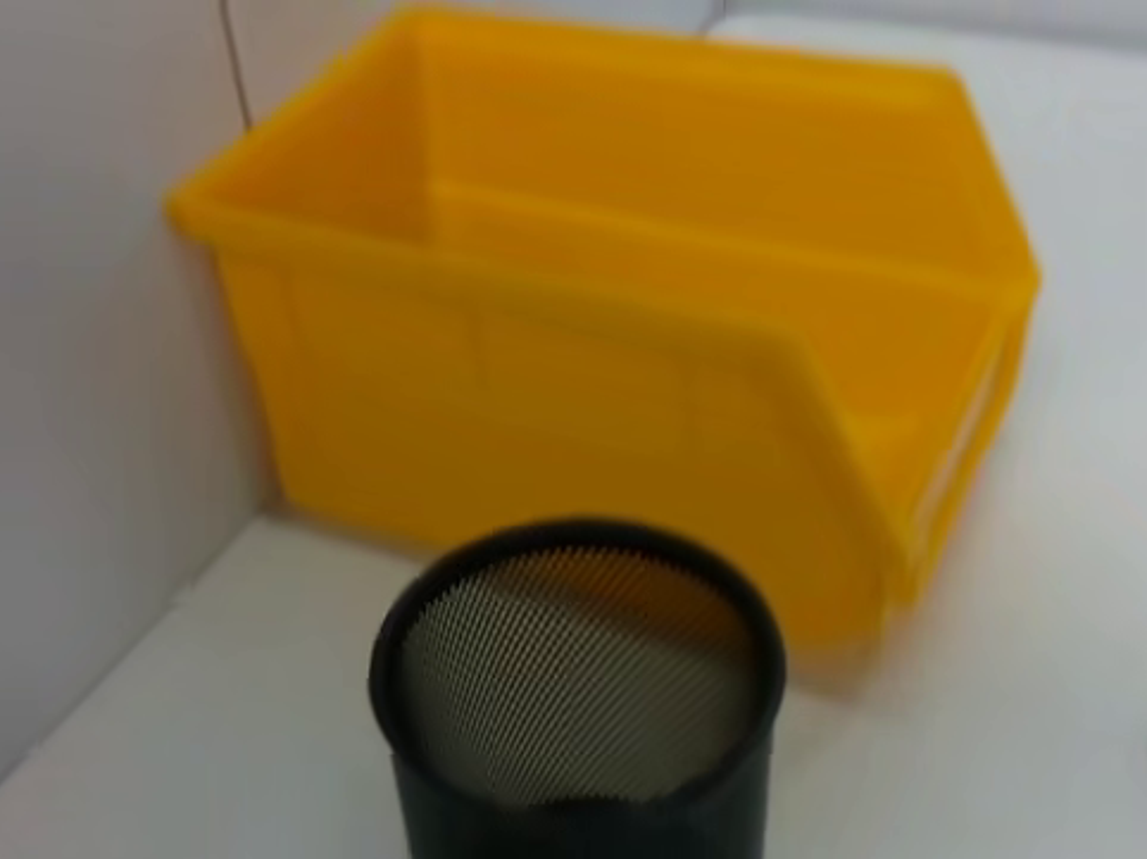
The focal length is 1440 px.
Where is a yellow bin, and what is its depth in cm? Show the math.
Position in the image: (798, 212)
Edge pixels: (193, 178), (1007, 394)
Apparent span = √((1007 - 193)² + (394 - 178)²) = 842 px
Real span ≈ 25.2 cm
Depth = focal length × real span / apparent span = 1440 × 25.2 / 842 = 43.1 cm
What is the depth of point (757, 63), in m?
0.439
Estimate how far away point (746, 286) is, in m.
0.481
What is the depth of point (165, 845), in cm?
39.4
